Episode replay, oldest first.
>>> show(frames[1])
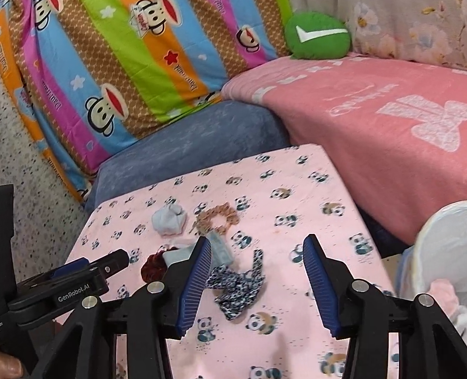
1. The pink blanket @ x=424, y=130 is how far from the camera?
317 mm
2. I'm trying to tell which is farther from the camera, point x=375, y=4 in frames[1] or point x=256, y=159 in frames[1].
point x=375, y=4 in frames[1]
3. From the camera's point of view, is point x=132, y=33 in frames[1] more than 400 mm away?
yes
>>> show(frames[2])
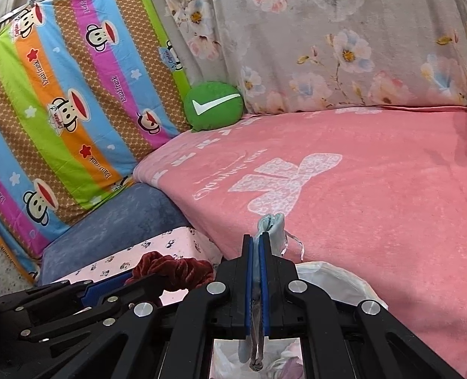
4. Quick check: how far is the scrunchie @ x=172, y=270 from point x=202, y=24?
1244 mm
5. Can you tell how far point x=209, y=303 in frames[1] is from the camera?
277 mm
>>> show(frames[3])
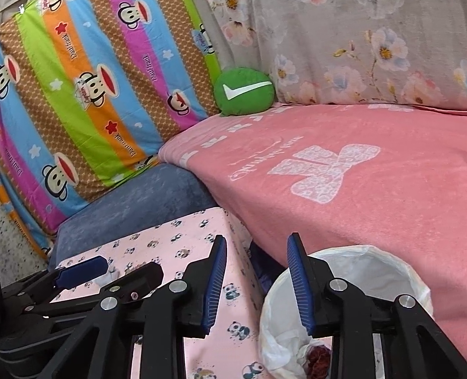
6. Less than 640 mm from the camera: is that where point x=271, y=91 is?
no
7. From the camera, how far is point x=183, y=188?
892 mm
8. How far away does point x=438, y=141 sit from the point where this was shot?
422 mm
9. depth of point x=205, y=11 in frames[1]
785 mm
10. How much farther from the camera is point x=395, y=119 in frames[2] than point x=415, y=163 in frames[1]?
275 mm
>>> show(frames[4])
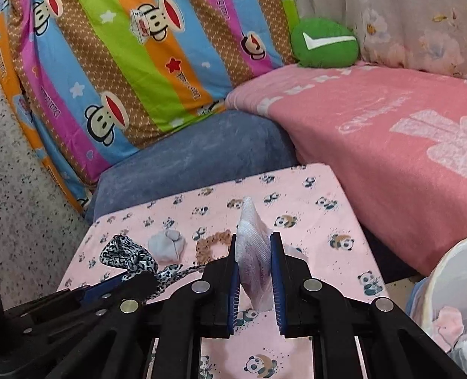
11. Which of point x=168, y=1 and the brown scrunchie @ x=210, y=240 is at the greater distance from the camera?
point x=168, y=1
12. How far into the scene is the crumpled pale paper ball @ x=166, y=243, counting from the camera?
361 mm
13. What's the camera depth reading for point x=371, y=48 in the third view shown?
631 mm
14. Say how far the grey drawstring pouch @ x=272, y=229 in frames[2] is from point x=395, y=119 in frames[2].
703 mm
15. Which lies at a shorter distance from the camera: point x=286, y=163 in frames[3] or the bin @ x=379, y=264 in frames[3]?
the bin @ x=379, y=264 in frames[3]
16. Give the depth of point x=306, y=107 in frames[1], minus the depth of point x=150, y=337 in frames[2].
507 mm
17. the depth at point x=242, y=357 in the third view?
257 mm
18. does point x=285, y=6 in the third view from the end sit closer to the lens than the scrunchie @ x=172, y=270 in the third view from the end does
no
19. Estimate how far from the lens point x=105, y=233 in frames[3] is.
743 mm
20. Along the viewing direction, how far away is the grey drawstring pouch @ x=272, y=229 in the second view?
136 mm
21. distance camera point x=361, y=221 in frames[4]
491 mm
